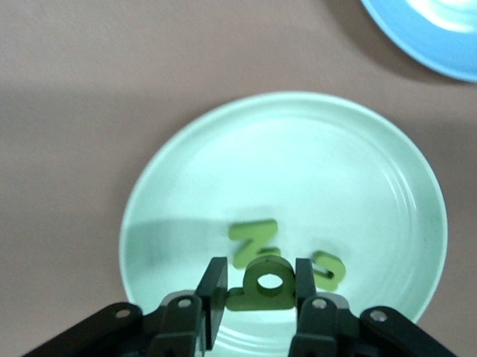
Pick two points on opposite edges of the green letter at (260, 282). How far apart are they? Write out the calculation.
Physical size ≈ 2.3 cm
Edges: (260, 257), (261, 310)
Size in the image = √((261 - 260)² + (310 - 257)²) = 53 px
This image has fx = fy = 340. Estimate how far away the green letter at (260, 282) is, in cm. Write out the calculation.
Distance from the camera = focal length · physical size / size in the image = 340 · 2.3 / 53 = 14.8 cm
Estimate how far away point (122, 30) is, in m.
0.19
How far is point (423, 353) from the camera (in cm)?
9.3
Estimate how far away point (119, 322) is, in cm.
10.7
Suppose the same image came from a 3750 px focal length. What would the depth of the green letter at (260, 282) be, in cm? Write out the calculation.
Distance from the camera = focal length · physical size / size in the image = 3750 · 2.3 / 53 = 162.7 cm
